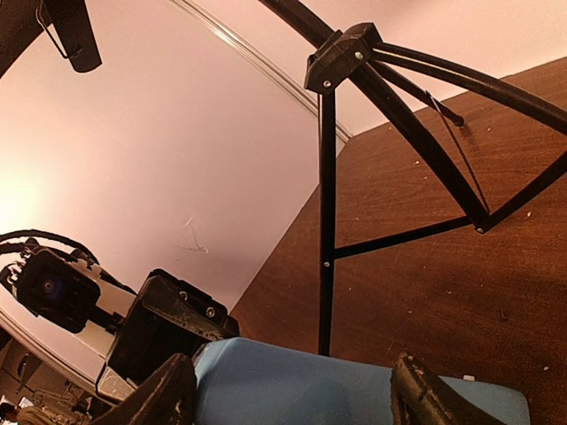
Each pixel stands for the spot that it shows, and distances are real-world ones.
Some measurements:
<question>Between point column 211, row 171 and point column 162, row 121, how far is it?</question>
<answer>From point column 162, row 121 to point column 211, row 171 it is 0.185 meters.</answer>
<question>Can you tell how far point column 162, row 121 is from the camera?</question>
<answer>Point column 162, row 121 lies at roughly 0.706 meters from the camera.</answer>
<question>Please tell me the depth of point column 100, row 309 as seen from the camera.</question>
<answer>As far as I can tell, point column 100, row 309 is 0.157 meters from the camera.</answer>
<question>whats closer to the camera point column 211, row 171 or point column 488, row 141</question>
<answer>Measured from the camera, the closer of point column 211, row 171 and point column 488, row 141 is point column 488, row 141.</answer>
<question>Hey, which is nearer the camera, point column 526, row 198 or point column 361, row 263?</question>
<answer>For point column 526, row 198 versus point column 361, row 263, closer to the camera is point column 526, row 198.</answer>
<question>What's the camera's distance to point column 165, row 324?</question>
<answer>From the viewpoint of this photo, point column 165, row 324 is 0.163 meters away.</answer>
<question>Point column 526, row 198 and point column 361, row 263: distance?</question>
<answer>Point column 526, row 198 and point column 361, row 263 sit about 0.274 meters from each other.</answer>
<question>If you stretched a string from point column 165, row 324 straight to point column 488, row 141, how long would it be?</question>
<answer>The estimated distance from point column 488, row 141 to point column 165, row 324 is 0.424 meters.</answer>
